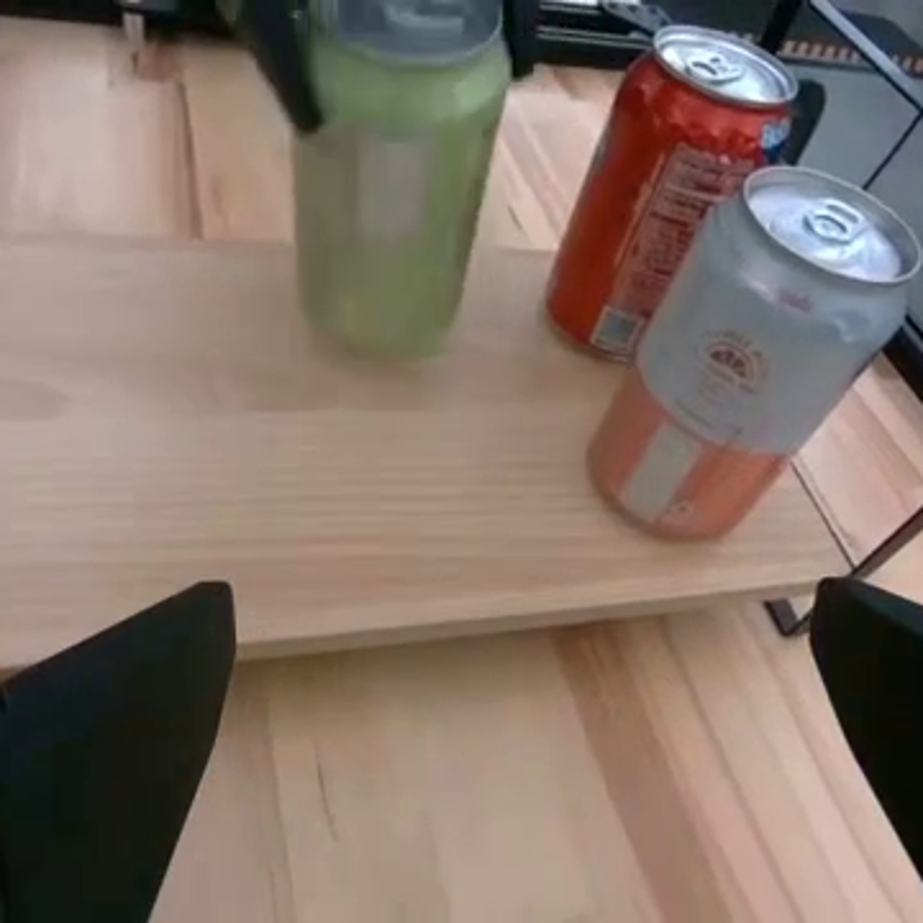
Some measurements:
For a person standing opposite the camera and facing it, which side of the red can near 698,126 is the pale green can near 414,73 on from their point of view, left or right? right
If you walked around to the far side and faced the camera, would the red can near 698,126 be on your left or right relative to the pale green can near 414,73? left
